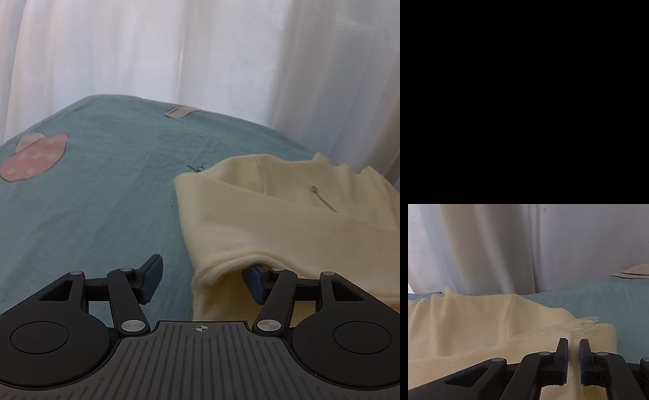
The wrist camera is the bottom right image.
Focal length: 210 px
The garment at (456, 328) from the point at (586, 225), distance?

About 272 mm

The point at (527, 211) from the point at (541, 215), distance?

About 25 mm

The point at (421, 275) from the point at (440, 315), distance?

About 213 mm

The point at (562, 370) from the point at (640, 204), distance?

About 349 mm

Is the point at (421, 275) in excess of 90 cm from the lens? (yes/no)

No

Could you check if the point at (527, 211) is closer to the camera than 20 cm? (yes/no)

No

